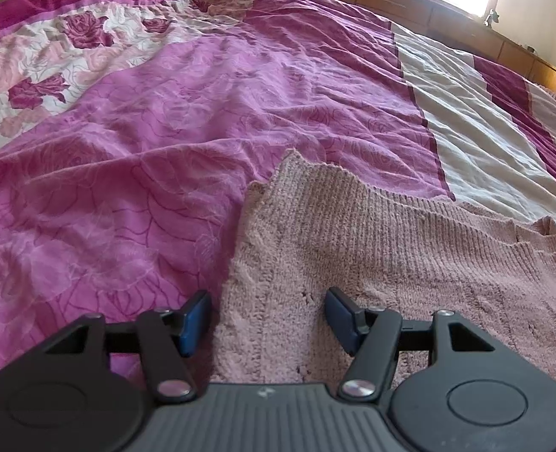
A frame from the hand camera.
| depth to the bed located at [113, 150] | 0.225 meters |
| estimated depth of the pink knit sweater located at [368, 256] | 0.179 meters |
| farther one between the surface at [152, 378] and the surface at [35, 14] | The surface at [35, 14] |
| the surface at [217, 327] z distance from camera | 0.118 meters |
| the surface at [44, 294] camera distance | 0.132 meters |
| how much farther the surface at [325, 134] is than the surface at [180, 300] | 0.157 meters |
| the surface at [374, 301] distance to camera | 0.155 meters |
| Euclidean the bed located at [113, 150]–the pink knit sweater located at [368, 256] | 0.206 meters |
